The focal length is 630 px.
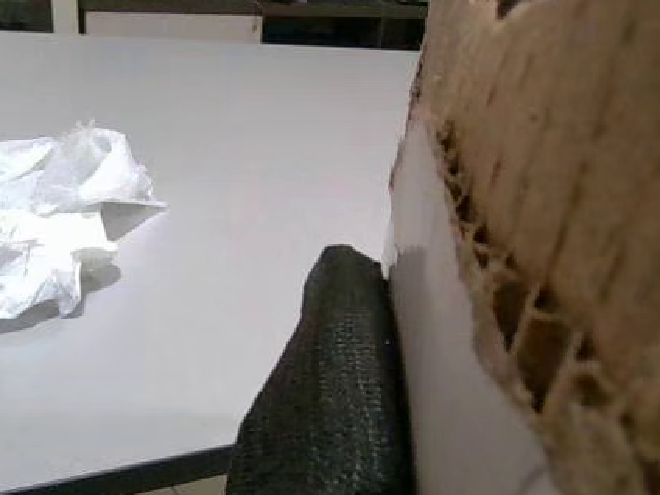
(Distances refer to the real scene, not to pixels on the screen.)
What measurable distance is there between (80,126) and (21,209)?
78mm

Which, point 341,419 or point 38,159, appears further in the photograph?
point 38,159

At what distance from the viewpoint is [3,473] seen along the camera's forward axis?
8.76 inches

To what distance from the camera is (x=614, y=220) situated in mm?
46

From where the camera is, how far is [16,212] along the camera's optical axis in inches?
12.03

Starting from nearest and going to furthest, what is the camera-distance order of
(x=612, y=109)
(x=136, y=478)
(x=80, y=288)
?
(x=612, y=109) → (x=136, y=478) → (x=80, y=288)

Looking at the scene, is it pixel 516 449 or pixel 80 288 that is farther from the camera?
pixel 80 288

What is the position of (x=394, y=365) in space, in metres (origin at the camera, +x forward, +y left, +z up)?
(0.067, -0.007, -0.012)

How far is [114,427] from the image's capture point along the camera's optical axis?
0.25 metres

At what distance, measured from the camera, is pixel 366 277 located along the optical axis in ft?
0.26

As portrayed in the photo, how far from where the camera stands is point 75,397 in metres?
0.26

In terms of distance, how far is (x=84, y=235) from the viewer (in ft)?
1.03

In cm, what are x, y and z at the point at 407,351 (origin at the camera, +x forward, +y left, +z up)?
(6.4, -0.8, -1.0)

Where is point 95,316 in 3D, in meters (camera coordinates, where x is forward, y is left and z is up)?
(0.300, 0.111, -0.033)

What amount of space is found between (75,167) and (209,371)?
0.511 feet

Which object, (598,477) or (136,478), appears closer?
(598,477)

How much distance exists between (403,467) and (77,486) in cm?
20.3

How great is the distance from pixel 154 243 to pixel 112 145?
67mm

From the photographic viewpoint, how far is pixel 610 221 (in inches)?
1.81

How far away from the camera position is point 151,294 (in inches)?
12.62

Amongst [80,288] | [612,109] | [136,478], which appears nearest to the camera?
[612,109]
